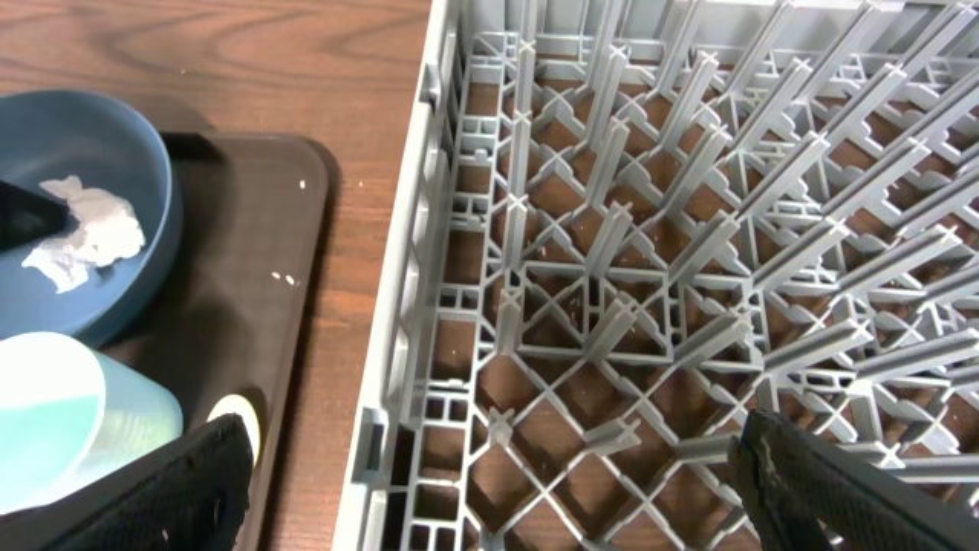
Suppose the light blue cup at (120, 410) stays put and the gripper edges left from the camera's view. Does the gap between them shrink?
yes

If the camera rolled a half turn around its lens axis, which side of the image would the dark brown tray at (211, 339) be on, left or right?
right

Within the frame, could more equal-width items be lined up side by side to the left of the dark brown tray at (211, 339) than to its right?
no

